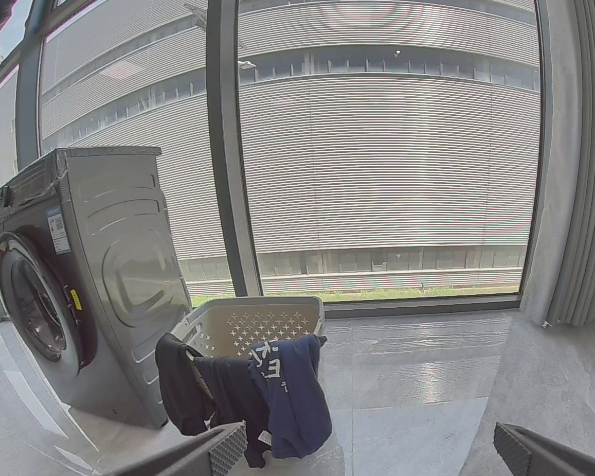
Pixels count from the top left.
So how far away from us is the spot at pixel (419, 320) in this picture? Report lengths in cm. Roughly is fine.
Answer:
About 114 centimeters.
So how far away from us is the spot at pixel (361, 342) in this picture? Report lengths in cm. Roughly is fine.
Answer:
About 104 centimeters.
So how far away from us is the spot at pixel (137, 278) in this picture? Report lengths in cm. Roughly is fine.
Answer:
About 76 centimeters.
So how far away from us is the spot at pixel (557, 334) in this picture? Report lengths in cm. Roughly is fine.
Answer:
About 79 centimeters.
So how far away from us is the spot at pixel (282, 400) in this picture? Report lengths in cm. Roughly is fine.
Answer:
About 48 centimeters.
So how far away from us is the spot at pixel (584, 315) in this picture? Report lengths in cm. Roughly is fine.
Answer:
About 75 centimeters.
